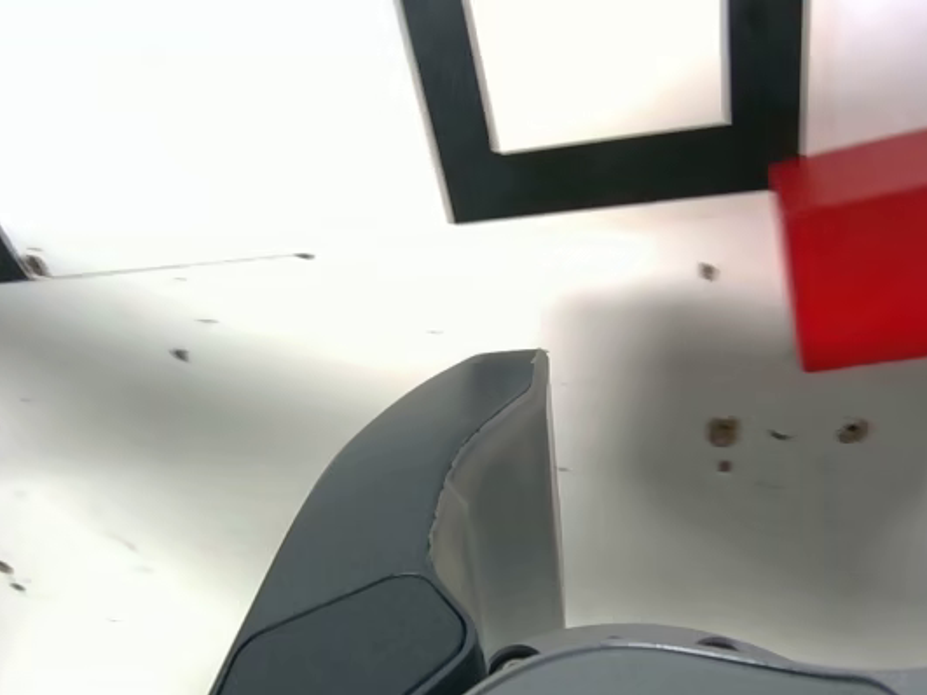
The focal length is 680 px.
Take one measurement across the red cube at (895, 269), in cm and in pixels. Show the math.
Actual span ~ 5.3 cm
Edge pixels: (875, 140), (910, 359)
Span in pixels = sqrt((910 - 875)**2 + (359 - 140)**2) = 222 px
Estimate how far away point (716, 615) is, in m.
0.276
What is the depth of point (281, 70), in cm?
18.7
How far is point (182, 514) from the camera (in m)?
0.311
